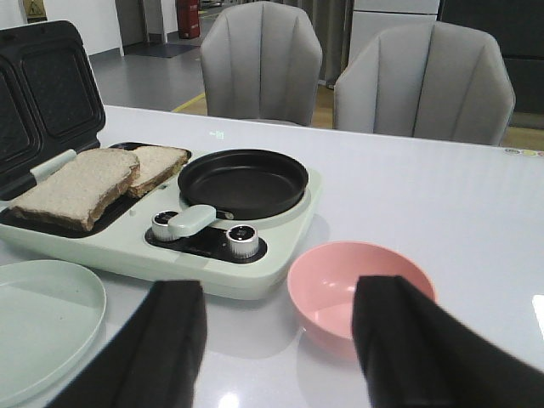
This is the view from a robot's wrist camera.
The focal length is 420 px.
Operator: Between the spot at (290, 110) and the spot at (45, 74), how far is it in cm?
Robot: 130.3 cm
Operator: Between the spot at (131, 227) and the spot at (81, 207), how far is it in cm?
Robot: 5.8 cm
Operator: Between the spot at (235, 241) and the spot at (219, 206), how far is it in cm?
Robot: 7.0 cm
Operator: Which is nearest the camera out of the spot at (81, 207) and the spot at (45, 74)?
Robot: the spot at (81, 207)
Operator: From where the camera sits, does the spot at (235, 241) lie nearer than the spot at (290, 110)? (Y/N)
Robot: Y
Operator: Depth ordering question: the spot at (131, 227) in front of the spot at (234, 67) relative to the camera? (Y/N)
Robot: Y
